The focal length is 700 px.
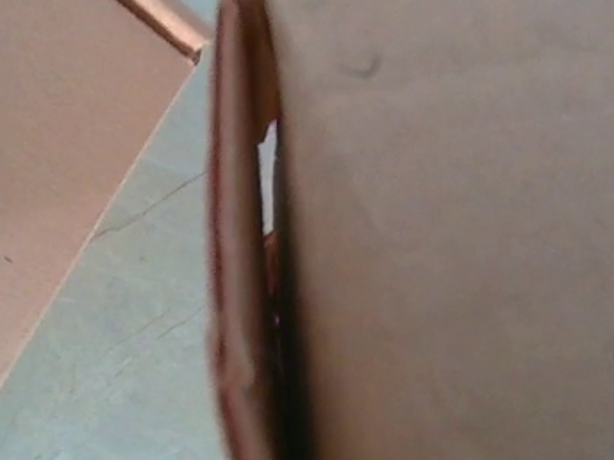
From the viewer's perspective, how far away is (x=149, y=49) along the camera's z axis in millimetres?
131

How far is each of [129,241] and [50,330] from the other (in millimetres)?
29

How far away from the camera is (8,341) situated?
0.124m

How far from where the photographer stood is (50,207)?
0.125 m

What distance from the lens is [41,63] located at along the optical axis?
0.121 m

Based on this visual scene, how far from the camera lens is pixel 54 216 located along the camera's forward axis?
12.6 centimetres

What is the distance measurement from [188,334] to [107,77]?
84 millimetres

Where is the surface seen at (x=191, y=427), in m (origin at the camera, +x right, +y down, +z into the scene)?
(-0.032, 0.055, 0.194)

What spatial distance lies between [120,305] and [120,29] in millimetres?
77

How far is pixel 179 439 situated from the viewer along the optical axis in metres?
0.193

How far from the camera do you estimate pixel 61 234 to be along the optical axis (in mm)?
127

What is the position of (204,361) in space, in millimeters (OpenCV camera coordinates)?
(-29, 37, 194)

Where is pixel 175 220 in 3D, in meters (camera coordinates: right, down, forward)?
(-0.034, -0.002, 0.183)

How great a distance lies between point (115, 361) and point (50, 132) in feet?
0.249

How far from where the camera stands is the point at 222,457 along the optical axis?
20.1cm

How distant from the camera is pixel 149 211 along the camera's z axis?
0.179m
